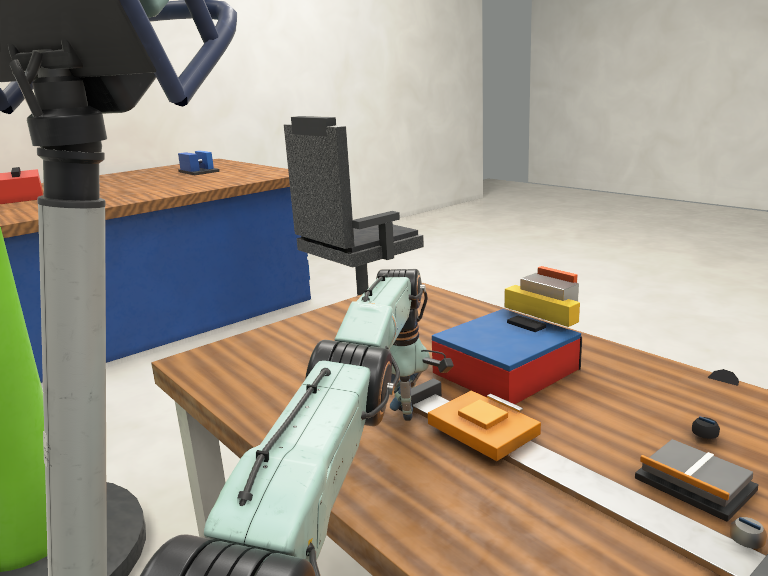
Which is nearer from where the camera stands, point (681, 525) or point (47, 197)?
point (47, 197)

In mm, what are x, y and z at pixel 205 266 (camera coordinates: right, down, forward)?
(-1041, -125, 3713)

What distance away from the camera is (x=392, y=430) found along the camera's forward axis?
1212mm

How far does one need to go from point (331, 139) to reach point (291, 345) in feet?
5.564

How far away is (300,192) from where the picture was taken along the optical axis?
11.203ft

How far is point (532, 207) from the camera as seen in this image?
6.538 meters

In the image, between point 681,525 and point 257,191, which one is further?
point 257,191

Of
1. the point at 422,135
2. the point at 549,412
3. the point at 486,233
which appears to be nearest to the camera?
the point at 549,412

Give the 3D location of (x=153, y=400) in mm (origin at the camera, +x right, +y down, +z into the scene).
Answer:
(-1096, 535, 3028)

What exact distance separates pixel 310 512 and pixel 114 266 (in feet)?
10.371

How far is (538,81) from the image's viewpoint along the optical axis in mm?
7430

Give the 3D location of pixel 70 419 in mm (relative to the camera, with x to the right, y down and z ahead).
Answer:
(-278, 117, 566)

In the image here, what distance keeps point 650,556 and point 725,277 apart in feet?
12.705

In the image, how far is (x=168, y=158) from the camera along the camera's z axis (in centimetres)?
479.0

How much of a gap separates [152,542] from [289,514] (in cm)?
182.9

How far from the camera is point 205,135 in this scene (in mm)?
4934

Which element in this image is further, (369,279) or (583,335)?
(369,279)

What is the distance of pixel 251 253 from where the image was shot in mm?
3888

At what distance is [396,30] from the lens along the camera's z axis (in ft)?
19.278

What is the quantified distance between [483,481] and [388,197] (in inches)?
210.40

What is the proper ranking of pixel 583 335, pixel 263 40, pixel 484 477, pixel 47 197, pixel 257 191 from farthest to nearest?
pixel 263 40, pixel 257 191, pixel 583 335, pixel 484 477, pixel 47 197

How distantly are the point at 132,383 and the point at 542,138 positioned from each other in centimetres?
584.8

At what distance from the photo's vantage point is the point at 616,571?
0.850 meters
